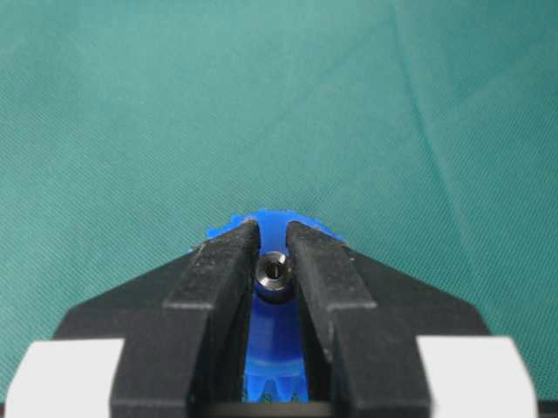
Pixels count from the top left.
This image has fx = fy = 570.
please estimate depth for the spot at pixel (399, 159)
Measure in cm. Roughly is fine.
24 centimetres
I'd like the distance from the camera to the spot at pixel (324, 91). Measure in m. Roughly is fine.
0.26 metres
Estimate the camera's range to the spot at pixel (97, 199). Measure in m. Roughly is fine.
0.23 metres
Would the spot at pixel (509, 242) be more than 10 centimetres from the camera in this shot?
yes
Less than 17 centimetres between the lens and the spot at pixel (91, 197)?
no
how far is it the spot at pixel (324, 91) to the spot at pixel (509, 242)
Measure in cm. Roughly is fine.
10 centimetres
